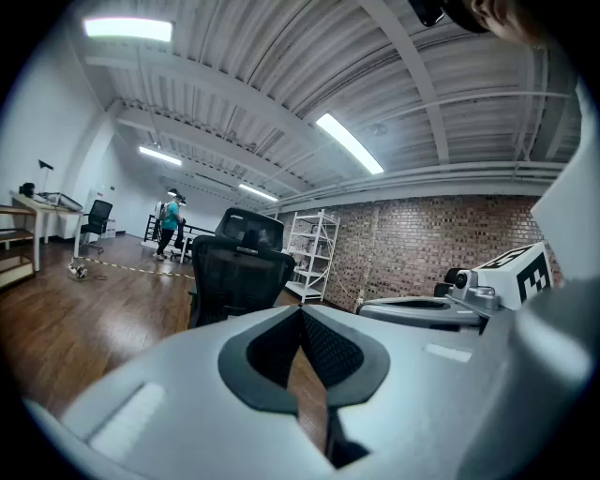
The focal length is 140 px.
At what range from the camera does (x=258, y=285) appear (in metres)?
0.720

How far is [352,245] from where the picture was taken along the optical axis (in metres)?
2.977

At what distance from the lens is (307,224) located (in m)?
4.221

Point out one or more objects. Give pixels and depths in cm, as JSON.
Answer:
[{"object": "office chair", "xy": [238, 273], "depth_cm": 66.9}]

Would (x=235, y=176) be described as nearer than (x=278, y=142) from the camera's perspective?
No

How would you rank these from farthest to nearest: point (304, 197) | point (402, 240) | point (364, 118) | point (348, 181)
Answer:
point (304, 197), point (348, 181), point (402, 240), point (364, 118)

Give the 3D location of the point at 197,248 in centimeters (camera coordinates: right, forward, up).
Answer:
(-48.4, 58.1, -6.1)

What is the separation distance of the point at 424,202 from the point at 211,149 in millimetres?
4320

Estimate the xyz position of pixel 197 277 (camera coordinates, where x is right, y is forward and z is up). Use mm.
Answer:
(-516, 605, -211)

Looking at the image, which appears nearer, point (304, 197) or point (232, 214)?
point (232, 214)

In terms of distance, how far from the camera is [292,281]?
376.3cm

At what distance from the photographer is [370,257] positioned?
258.3cm

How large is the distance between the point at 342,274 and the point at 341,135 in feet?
8.526

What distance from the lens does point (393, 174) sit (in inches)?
81.10

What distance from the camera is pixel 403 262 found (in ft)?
6.814

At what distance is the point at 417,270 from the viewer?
6.099ft

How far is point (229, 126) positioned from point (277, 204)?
11.786ft

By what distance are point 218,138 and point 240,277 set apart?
3360 mm
